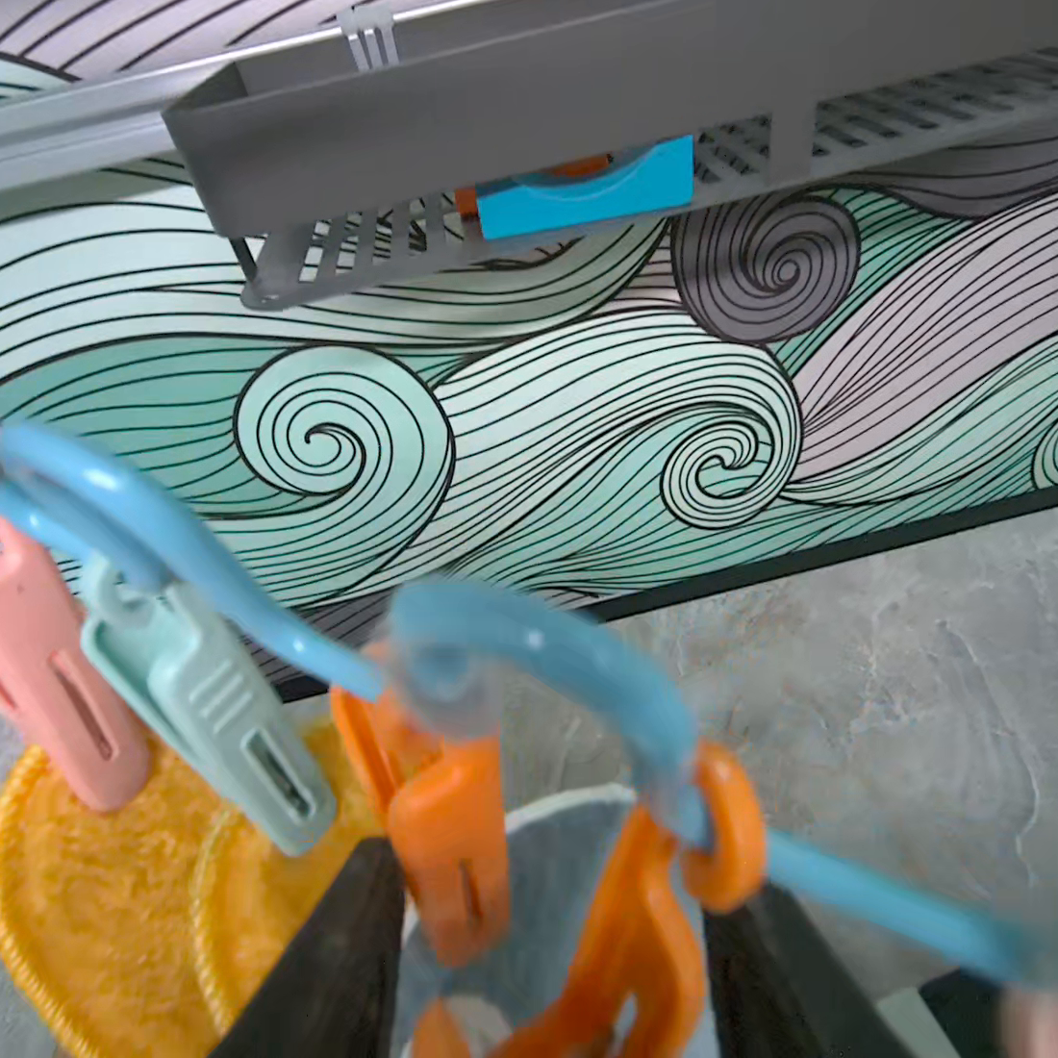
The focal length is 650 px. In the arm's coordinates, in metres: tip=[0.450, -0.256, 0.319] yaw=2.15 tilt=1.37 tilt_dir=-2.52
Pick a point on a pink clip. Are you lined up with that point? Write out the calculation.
Pink clip: pixel (75, 711)
Going straight down, the gripper lands at: (549, 857)
Offset right in the picture ≈ -0.081 m
Offset up in the picture ≈ 0.022 m
Picture right, in the arm's axes = (cos(yaw), sin(yaw)) = (cos(2.15), sin(2.15)) = (-0.547, 0.837)
Picture up, in the arm's axes = (-sin(yaw), cos(yaw)) = (-0.837, -0.547)
Move = offset right × picture right + offset up × picture up = -0.081 × (-0.547, 0.837) + 0.022 × (-0.837, -0.547) = (0.026, -0.080) m
Goal = tip + move = (0.450, -0.256) + (0.026, -0.080) = (0.476, -0.336) m
Distance to move = √(0.026² + (-0.080)²) = 0.084 m
Lined up (within 0.02 m)? 0.084 ≥ 0.02, so no
